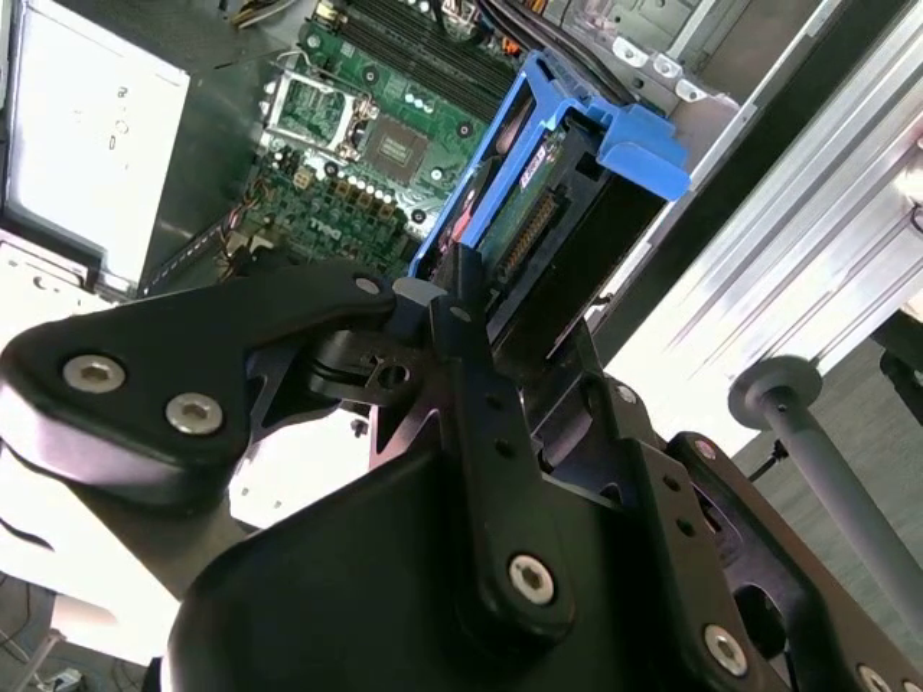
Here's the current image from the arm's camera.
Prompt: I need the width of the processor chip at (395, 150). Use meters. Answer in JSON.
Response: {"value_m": 0.040}

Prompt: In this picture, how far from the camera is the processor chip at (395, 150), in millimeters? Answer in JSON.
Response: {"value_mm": 419}

